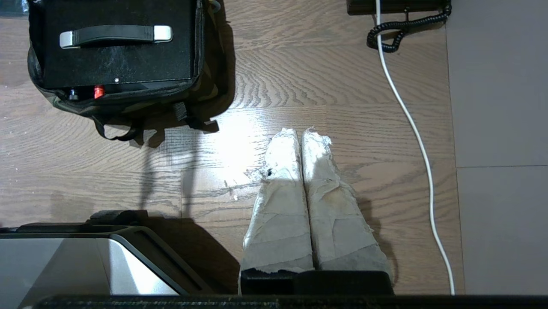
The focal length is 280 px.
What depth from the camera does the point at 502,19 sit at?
1.494 feet

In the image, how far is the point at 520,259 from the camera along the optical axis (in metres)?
0.44

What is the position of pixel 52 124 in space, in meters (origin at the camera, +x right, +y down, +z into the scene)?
(-0.512, -0.070, 0.635)

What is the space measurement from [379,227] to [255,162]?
0.30 m

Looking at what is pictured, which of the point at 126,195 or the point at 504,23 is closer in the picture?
the point at 504,23

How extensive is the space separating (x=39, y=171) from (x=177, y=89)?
429 mm

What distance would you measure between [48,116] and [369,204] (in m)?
0.75

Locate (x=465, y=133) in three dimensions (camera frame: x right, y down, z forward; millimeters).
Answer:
(390, -43, 562)

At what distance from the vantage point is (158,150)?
622 millimetres

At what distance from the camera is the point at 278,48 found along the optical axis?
62.8 cm

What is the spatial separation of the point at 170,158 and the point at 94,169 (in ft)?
0.58

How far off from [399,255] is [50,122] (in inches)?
32.88

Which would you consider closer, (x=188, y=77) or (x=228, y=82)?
(x=188, y=77)

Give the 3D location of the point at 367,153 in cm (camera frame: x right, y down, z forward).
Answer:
(20.3, -0.2, 60.2)

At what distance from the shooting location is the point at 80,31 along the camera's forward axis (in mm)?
479

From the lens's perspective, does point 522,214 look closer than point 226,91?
Yes

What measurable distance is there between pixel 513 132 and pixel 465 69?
0.565 feet

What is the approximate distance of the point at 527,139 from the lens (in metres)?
0.42

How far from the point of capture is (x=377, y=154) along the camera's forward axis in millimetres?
601

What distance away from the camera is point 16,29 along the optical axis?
0.65 m

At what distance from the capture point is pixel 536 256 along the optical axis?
1.355 ft
